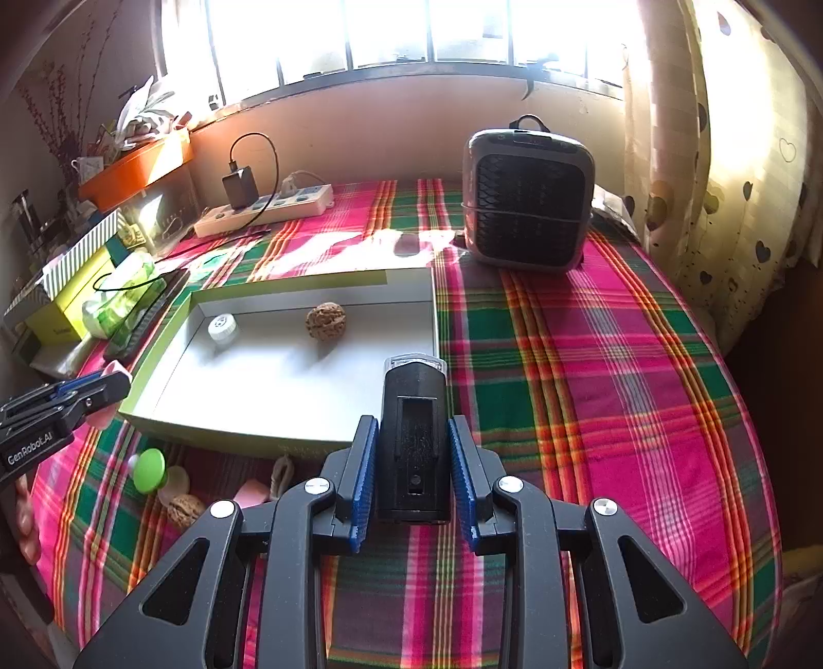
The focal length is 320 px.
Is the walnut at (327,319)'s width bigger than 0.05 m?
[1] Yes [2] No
[2] No
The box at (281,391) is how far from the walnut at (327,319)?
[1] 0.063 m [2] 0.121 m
[1] 0.063 m
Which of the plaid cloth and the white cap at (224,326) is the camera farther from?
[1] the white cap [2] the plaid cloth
[1] the white cap
